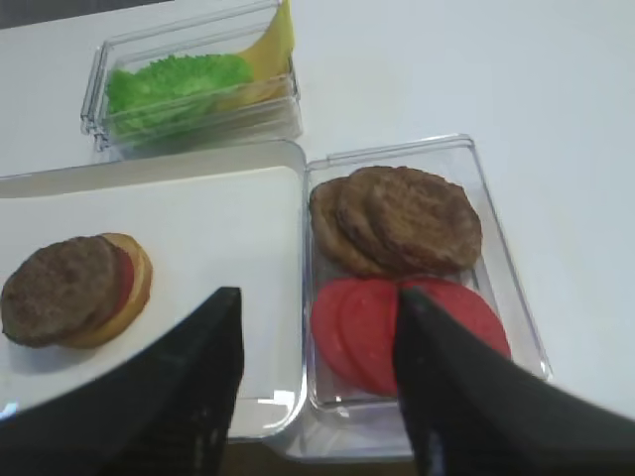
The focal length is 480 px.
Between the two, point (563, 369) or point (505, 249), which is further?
point (505, 249)

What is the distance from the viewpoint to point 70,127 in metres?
0.55

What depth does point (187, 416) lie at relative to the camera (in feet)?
0.25

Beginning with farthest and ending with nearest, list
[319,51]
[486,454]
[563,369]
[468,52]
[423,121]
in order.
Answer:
[319,51] > [468,52] > [423,121] > [563,369] > [486,454]

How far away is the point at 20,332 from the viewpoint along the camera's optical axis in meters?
0.34

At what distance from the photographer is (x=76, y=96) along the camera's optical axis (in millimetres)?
583

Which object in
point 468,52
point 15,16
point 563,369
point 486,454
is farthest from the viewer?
point 15,16

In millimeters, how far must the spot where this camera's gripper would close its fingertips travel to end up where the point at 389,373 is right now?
176

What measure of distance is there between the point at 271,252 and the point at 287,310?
5.7cm

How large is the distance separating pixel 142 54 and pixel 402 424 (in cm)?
45.2

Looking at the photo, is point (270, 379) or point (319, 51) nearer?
point (270, 379)

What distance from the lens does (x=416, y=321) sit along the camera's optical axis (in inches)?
3.83

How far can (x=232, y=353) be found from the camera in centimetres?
10.8

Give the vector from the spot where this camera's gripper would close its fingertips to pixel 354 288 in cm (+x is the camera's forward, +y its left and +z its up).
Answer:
(19.8, -2.3, -1.8)

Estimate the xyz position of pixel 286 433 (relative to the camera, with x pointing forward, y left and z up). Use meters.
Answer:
(0.311, 0.022, -0.135)

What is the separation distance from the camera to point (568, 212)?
375mm

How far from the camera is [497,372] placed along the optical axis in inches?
3.06

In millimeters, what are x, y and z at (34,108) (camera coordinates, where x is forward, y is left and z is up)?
(584, 342, 137)

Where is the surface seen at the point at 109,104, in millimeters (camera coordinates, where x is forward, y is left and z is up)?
(465, 201, 113)

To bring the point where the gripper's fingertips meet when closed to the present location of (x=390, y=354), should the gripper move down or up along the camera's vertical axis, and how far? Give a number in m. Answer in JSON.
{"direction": "down", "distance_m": 0.054}

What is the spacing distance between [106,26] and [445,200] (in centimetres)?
56.0

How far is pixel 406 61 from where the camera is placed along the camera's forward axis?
20.35 inches

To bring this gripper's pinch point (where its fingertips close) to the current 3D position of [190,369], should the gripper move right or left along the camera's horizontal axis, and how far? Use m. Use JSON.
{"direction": "left", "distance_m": 0.021}

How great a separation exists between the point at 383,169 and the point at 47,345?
0.891 feet

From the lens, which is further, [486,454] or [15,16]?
[15,16]

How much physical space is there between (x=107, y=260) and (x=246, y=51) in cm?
26.5

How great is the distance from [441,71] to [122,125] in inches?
12.44
